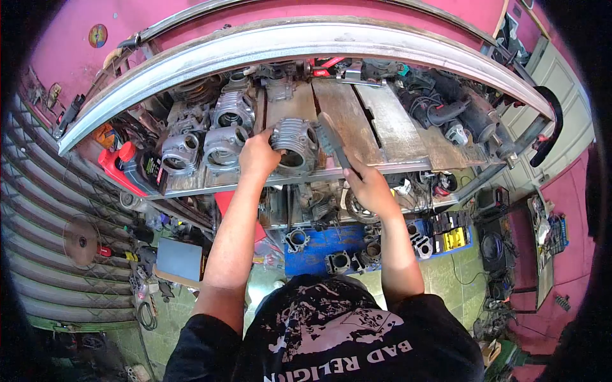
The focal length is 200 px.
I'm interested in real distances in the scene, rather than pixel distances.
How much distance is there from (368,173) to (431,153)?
1.124 feet

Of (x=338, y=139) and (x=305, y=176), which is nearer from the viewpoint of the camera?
(x=338, y=139)

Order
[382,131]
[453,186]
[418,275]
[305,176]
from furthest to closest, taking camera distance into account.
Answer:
1. [453,186]
2. [382,131]
3. [305,176]
4. [418,275]

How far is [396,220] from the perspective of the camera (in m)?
0.337

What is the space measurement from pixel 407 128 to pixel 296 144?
1.341 feet

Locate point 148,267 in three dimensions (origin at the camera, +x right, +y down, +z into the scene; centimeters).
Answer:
(-147.5, 73.2, 137.2)

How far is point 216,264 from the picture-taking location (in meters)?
0.330

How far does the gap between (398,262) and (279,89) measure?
2.047ft

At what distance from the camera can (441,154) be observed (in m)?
0.519

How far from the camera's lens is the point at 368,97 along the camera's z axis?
646mm

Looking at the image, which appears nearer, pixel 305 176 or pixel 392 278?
pixel 392 278

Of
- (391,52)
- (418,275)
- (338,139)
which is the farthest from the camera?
(338,139)

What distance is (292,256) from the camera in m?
0.994

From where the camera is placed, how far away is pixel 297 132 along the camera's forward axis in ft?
1.451

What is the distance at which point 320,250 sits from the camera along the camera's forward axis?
3.248 feet

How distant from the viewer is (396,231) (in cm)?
33.8

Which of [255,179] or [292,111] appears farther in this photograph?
[292,111]

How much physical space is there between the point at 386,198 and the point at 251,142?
296mm

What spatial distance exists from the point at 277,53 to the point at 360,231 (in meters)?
0.975

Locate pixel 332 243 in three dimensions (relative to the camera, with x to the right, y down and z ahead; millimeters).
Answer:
(168, 273, 1004)

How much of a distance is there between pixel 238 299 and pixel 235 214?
0.544ft

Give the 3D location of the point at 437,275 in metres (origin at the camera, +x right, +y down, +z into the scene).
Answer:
(1.180, 0.718, 1.278)

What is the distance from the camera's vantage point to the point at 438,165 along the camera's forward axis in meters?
0.509
